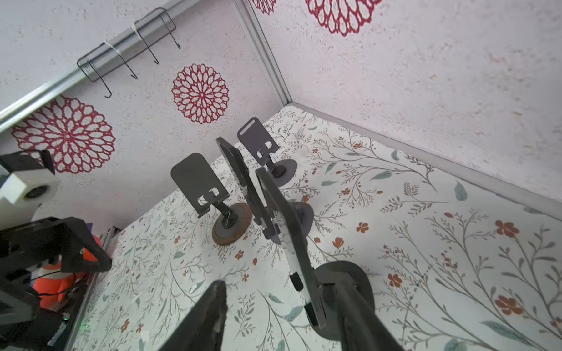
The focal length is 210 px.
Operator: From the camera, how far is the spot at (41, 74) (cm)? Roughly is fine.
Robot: About 51 centimeters.
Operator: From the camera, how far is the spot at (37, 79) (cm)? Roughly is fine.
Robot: About 51 centimeters.
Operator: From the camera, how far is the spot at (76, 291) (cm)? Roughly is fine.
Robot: About 53 centimeters.
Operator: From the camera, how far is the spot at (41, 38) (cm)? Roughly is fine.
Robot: About 48 centimeters.
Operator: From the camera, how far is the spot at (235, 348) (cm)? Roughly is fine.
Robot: About 27 centimeters.
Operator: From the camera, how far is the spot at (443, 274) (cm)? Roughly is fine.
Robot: About 22 centimeters.
